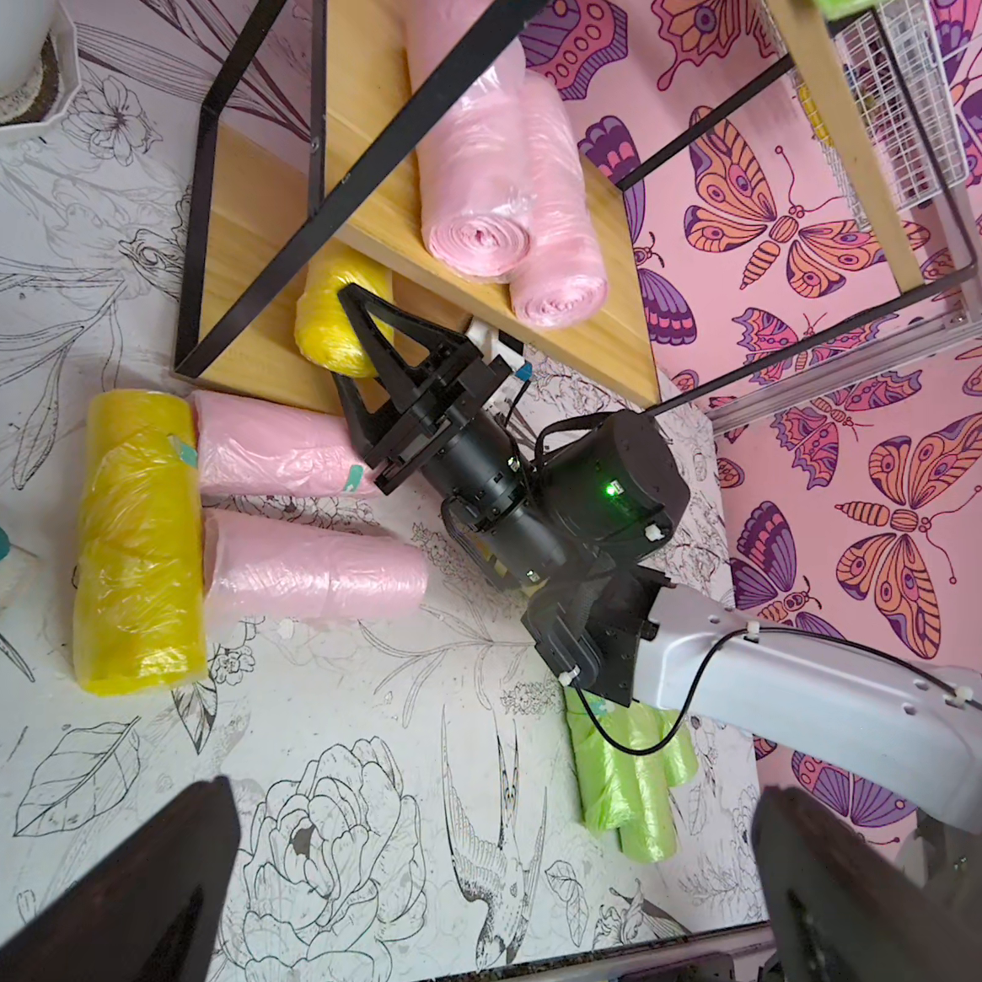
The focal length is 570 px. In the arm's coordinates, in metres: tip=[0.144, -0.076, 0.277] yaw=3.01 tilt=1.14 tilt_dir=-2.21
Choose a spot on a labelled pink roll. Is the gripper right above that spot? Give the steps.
Labelled pink roll: pixel (270, 448)
Spot straight below the gripper: (78, 798)
Offset right in the picture ≈ 0.041 m
Offset up in the picture ≈ 0.175 m
Picture right, in the arm's axes = (cos(yaw), sin(yaw)) = (cos(3.01), sin(3.01)) = (-0.991, 0.131)
Picture up, in the arm's axes = (-sin(yaw), cos(yaw)) = (-0.131, -0.991)
Move = offset right × picture right + offset up × picture up = 0.041 × (-0.991, 0.131) + 0.175 × (-0.131, -0.991) = (-0.064, -0.168) m
Goal = tip + move = (0.144, -0.076) + (-0.064, -0.168) = (0.080, -0.244) m
Length of the move = √((-0.064)² + (-0.168)²) = 0.180 m
Lined up (within 0.02 m)? 0.180 ≥ 0.02, so no
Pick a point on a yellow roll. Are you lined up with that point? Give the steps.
Yellow roll: pixel (136, 619)
Spot straight below the gripper: (78, 798)
Offset right in the picture ≈ -0.006 m (measured parallel to the ground, though from here the point appears right of the landing spot)
Offset up in the picture ≈ 0.070 m
Picture right, in the arm's axes = (cos(yaw), sin(yaw)) = (cos(3.01), sin(3.01)) = (-0.991, 0.131)
Picture up, in the arm's axes = (-sin(yaw), cos(yaw)) = (-0.131, -0.991)
Move = offset right × picture right + offset up × picture up = -0.006 × (-0.991, 0.131) + 0.070 × (-0.131, -0.991) = (-0.003, -0.070) m
Goal = tip + move = (0.144, -0.076) + (-0.003, -0.070) = (0.141, -0.146) m
Length of the move = √((-0.003)² + (-0.070)²) = 0.070 m
Lined up (within 0.02 m)? 0.070 ≥ 0.02, so no
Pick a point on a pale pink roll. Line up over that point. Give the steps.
Pale pink roll: pixel (557, 286)
Spot straight below the gripper: (78, 798)
Offset right in the picture ≈ 0.108 m
Offset up in the picture ≈ 0.228 m
Picture right, in the arm's axes = (cos(yaw), sin(yaw)) = (cos(3.01), sin(3.01)) = (-0.991, 0.131)
Picture up, in the arm's axes = (-sin(yaw), cos(yaw)) = (-0.131, -0.991)
Move = offset right × picture right + offset up × picture up = 0.108 × (-0.991, 0.131) + 0.228 × (-0.131, -0.991) = (-0.137, -0.212) m
Goal = tip + move = (0.144, -0.076) + (-0.137, -0.212) = (0.007, -0.288) m
Length of the move = √((-0.137)² + (-0.212)²) = 0.252 m
Lined up before the move (within 0.02 m)? 0.252 ≥ 0.02, so no
